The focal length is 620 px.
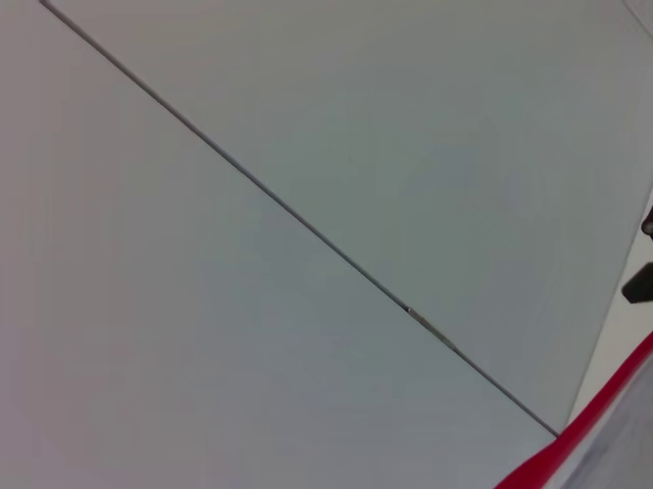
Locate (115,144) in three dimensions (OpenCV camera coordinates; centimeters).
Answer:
(-11.5, -5.9, 35.4)

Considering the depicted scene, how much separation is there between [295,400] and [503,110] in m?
0.287

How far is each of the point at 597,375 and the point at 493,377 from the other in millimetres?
97

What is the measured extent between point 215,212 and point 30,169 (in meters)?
0.103

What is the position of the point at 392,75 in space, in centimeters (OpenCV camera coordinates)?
(5.3, -12.5, 45.3)

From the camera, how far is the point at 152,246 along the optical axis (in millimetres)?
357

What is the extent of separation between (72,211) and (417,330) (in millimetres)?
237

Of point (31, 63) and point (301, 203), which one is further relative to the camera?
point (301, 203)

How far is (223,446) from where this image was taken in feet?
1.183

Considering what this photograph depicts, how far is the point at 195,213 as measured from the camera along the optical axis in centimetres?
37.1

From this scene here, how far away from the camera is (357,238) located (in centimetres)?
42.1

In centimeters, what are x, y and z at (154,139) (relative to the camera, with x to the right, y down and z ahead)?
(-9.6, -6.3, 36.5)

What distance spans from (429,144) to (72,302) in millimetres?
269

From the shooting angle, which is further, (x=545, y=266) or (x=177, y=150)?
(x=545, y=266)

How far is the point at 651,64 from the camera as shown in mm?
613

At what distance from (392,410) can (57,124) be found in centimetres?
27.0

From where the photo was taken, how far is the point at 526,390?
475 millimetres

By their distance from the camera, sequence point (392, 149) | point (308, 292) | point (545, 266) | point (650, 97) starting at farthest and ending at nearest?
point (650, 97) > point (545, 266) > point (392, 149) > point (308, 292)

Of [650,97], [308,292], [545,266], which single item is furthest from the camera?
[650,97]

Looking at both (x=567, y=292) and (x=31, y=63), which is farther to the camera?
(x=567, y=292)

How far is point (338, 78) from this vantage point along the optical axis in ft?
1.411

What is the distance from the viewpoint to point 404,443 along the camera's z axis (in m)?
0.418

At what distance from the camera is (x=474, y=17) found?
0.500 meters
